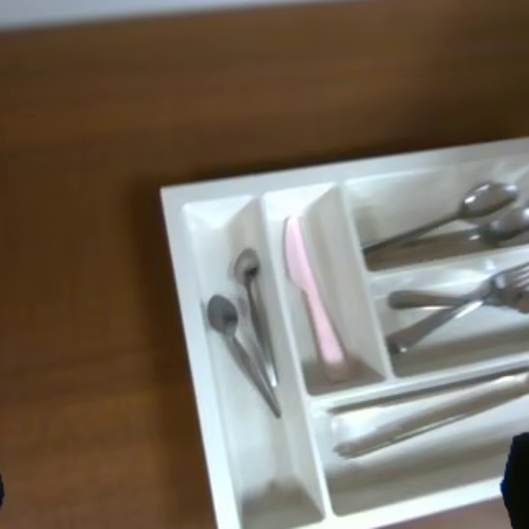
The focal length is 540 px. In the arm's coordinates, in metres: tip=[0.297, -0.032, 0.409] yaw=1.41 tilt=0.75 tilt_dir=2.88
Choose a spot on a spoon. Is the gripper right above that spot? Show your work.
Spoon: pixel (224, 316)
Spot straight below the gripper: (211, 440)
Offset right in the image ≈ 0.010 m
Offset up in the image ≈ 0.116 m
Image right, in the arm's axes = (cos(yaw), sin(yaw)) = (cos(1.41), sin(1.41)) = (0.160, 0.987)
Image up, in the arm's axes = (-sin(yaw), cos(yaw)) = (-0.987, 0.160)
Move = offset right × image right + offset up × image up = 0.010 × (0.160, 0.987) + 0.116 × (-0.987, 0.160) = (-0.113, 0.028) m
New position = tip + move = (0.297, -0.032) + (-0.113, 0.028) = (0.184, -0.004) m
Length of the move = √((-0.113)² + 0.028²) = 0.116 m
Lined up (within 0.02 m)? 0.116 ≥ 0.02, so no
